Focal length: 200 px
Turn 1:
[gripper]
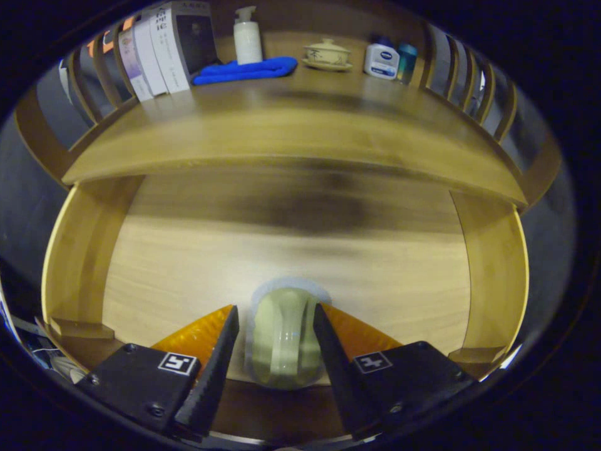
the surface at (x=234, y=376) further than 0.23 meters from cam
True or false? false
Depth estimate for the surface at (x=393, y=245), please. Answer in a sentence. From where the picture was taken, the surface at (x=393, y=245) is about 0.213 meters away.
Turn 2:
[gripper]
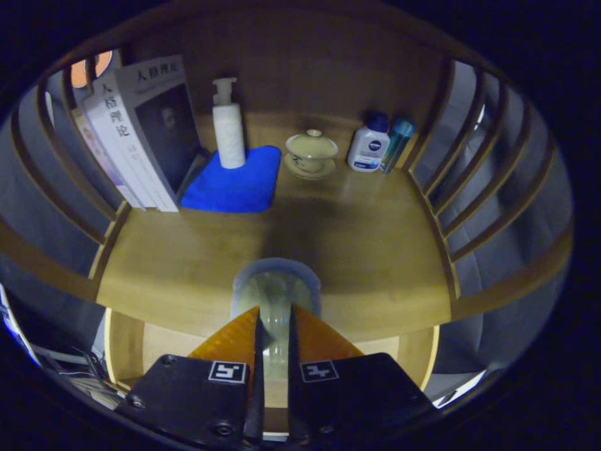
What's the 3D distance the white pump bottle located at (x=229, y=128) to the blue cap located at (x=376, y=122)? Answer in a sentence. A string stretched from the white pump bottle located at (x=229, y=128) to the blue cap located at (x=376, y=122) would measure 0.239 meters.
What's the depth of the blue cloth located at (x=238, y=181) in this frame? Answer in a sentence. From the lens, the blue cloth located at (x=238, y=181) is about 0.294 meters away.
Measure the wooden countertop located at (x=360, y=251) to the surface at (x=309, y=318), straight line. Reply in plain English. Straight-line distance, the wooden countertop located at (x=360, y=251) to the surface at (x=309, y=318): 0.161 meters.
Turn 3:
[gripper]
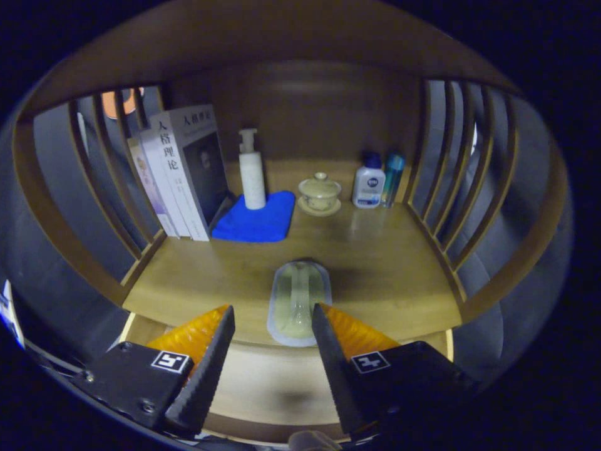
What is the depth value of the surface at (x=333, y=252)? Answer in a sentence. Measured from the camera, the surface at (x=333, y=252) is 0.330 meters away.
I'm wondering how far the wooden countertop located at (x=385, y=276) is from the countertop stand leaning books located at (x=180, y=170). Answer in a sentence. Measured point to point, the countertop stand leaning books located at (x=180, y=170) and the wooden countertop located at (x=385, y=276) are 0.360 meters apart.
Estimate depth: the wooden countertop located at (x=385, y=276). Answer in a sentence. The estimated depth of the wooden countertop located at (x=385, y=276) from the camera is 0.282 meters.
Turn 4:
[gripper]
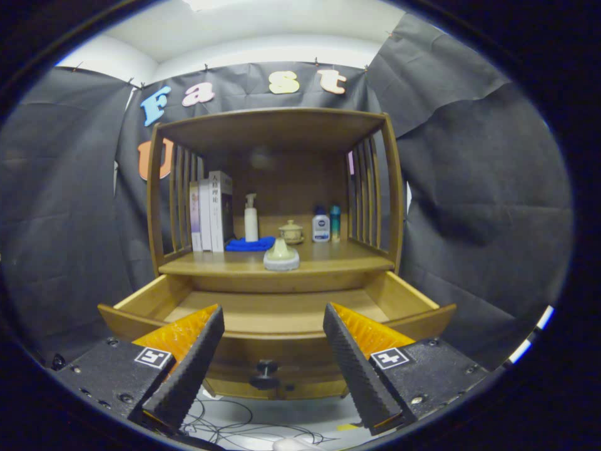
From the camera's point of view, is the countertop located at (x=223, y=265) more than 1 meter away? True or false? false
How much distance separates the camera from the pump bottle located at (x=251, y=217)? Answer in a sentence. The pump bottle located at (x=251, y=217) sits 0.680 meters from the camera.
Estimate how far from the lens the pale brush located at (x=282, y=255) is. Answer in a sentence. The depth of the pale brush located at (x=282, y=255) is 0.403 meters.
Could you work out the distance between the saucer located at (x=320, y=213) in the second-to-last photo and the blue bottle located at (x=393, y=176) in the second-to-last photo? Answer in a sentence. The saucer located at (x=320, y=213) in the second-to-last photo and the blue bottle located at (x=393, y=176) in the second-to-last photo sit about 0.189 meters from each other.
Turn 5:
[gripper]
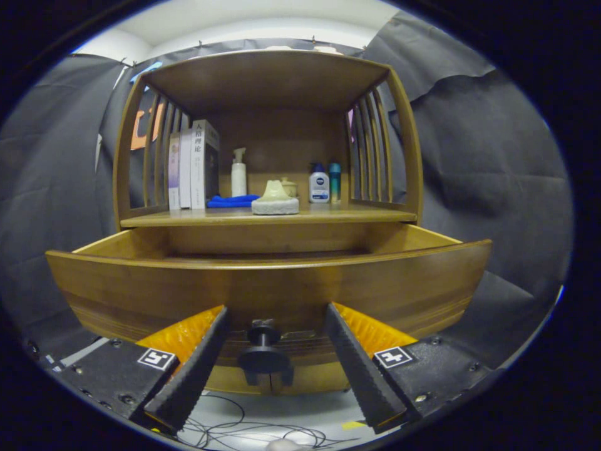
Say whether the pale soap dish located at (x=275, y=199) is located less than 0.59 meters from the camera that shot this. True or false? true
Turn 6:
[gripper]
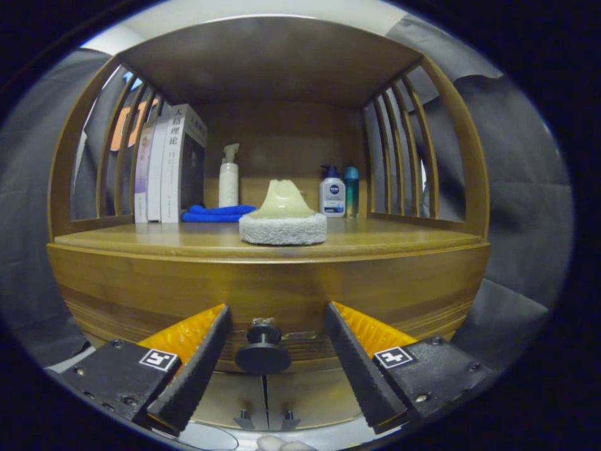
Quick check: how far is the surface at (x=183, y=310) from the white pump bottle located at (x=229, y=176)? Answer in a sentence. The surface at (x=183, y=310) and the white pump bottle located at (x=229, y=176) sit about 0.365 meters from each other.
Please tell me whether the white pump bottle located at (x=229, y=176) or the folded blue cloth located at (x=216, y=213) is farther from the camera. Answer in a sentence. Between the white pump bottle located at (x=229, y=176) and the folded blue cloth located at (x=216, y=213), the one lying at greater depth is the white pump bottle.
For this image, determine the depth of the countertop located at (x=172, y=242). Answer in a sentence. The countertop located at (x=172, y=242) lies at roughly 0.143 meters from the camera.
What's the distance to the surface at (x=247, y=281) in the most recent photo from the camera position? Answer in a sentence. Measured from the camera, the surface at (x=247, y=281) in the most recent photo is 0.131 meters away.
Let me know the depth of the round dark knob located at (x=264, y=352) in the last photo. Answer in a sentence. The range from the camera to the round dark knob located at (x=264, y=352) in the last photo is 0.097 meters.
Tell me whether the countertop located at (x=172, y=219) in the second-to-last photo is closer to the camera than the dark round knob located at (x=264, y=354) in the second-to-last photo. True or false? false
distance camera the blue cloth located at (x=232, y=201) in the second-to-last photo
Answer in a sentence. The camera's distance to the blue cloth located at (x=232, y=201) in the second-to-last photo comes out to 0.478 meters.
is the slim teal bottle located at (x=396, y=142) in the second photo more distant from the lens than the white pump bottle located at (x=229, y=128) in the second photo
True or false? true
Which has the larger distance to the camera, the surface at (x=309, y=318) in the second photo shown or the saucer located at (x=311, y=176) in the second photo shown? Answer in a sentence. Of the surface at (x=309, y=318) in the second photo shown and the saucer located at (x=311, y=176) in the second photo shown, the more distant from the viewpoint is the saucer located at (x=311, y=176) in the second photo shown.
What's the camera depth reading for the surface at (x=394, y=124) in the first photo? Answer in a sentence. The estimated depth of the surface at (x=394, y=124) in the first photo from the camera is 0.139 meters.
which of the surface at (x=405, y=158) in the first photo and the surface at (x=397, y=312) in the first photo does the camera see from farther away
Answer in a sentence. Comparing the surface at (x=397, y=312) in the first photo and the surface at (x=405, y=158) in the first photo, the more distant object is the surface at (x=397, y=312) in the first photo.
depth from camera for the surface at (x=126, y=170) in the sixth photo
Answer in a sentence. From where the picture was taken, the surface at (x=126, y=170) in the sixth photo is about 0.260 meters away.
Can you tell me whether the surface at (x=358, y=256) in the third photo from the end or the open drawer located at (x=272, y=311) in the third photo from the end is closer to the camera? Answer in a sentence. Of the surface at (x=358, y=256) in the third photo from the end and the open drawer located at (x=272, y=311) in the third photo from the end, the camera is closer to the open drawer located at (x=272, y=311) in the third photo from the end.
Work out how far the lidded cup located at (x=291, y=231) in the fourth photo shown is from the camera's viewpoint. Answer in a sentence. Judging by eye, the lidded cup located at (x=291, y=231) in the fourth photo shown is 0.665 meters from the camera.
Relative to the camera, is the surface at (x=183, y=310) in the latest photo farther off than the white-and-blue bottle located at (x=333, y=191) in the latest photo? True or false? false
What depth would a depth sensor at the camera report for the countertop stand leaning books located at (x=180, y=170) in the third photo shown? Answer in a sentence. The distance between the lens and the countertop stand leaning books located at (x=180, y=170) in the third photo shown is 0.252 meters.
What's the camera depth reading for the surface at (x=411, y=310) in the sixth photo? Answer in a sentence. The camera sees the surface at (x=411, y=310) in the sixth photo at a depth of 0.158 meters.
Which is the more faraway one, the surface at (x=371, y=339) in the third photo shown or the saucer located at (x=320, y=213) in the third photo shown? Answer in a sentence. Checking the surface at (x=371, y=339) in the third photo shown against the saucer located at (x=320, y=213) in the third photo shown, the farther from the camera turns out to be the saucer located at (x=320, y=213) in the third photo shown.
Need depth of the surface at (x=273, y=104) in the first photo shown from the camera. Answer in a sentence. In camera coordinates, the surface at (x=273, y=104) in the first photo shown has a depth of 0.144 meters.
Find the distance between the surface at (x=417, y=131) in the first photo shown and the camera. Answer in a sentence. The distance between the lens and the surface at (x=417, y=131) in the first photo shown is 0.139 meters.
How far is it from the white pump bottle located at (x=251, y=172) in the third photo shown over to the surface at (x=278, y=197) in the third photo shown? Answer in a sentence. The real-world distance between the white pump bottle located at (x=251, y=172) in the third photo shown and the surface at (x=278, y=197) in the third photo shown is approximately 0.099 meters.
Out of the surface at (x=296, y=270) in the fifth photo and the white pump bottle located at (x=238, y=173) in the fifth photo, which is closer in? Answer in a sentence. Measured from the camera, the closer of the surface at (x=296, y=270) in the fifth photo and the white pump bottle located at (x=238, y=173) in the fifth photo is the surface at (x=296, y=270) in the fifth photo.
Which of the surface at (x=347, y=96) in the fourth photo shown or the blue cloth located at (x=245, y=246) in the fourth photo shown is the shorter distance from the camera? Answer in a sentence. Of the surface at (x=347, y=96) in the fourth photo shown and the blue cloth located at (x=245, y=246) in the fourth photo shown, nearest the camera position is the blue cloth located at (x=245, y=246) in the fourth photo shown.
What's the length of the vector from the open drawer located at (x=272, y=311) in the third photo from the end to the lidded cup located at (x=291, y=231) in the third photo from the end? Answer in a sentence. The distance separating the open drawer located at (x=272, y=311) in the third photo from the end and the lidded cup located at (x=291, y=231) in the third photo from the end is roughly 0.319 meters.
